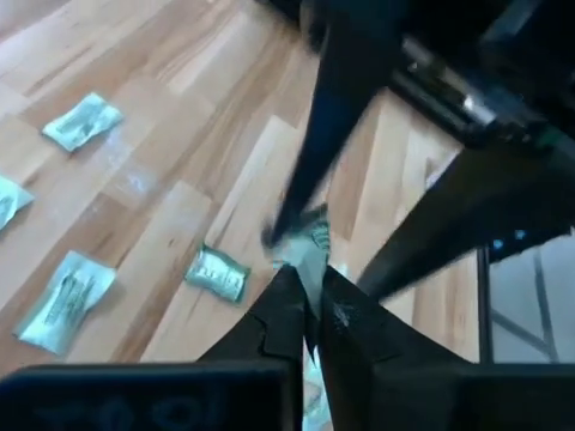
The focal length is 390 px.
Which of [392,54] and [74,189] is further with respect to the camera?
[74,189]

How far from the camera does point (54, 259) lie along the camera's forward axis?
0.253 m

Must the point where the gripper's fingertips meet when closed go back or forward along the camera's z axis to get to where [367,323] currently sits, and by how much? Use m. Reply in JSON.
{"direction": "back", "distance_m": 0.037}

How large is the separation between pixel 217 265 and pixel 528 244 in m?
0.642

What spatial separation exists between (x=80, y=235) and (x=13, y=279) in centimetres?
4.9

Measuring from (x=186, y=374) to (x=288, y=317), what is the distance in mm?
41

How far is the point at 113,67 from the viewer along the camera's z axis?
0.351 meters

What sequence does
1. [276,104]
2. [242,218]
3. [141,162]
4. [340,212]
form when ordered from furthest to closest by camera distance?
[276,104] → [340,212] → [242,218] → [141,162]

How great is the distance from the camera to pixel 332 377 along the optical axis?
82 mm

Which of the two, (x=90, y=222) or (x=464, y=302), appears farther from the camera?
(x=464, y=302)

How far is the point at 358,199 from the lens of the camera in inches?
17.25

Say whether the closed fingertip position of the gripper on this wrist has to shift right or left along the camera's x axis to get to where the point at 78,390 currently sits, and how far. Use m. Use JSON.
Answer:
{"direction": "left", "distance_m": 0.026}

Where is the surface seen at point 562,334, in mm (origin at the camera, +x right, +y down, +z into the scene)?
(1407, 611, 2008)

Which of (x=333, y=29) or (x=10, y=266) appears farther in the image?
(x=10, y=266)

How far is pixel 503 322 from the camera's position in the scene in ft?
5.958

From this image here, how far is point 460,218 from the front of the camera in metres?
0.122

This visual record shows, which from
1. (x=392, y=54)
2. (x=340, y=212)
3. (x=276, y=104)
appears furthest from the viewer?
(x=276, y=104)

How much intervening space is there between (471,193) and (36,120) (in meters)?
0.309

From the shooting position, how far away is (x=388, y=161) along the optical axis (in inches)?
19.84

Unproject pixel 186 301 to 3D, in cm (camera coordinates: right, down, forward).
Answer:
(-7.5, 6.4, 28.6)

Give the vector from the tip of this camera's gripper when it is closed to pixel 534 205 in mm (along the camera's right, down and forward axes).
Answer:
(63, -23, 0)

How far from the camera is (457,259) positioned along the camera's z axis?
12.7 cm

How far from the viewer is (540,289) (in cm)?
211.1

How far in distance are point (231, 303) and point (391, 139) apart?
1.119 ft

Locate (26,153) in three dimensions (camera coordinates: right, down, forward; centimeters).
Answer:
(-19.1, -4.5, 27.6)

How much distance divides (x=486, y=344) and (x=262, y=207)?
292mm

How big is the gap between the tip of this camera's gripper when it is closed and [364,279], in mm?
41
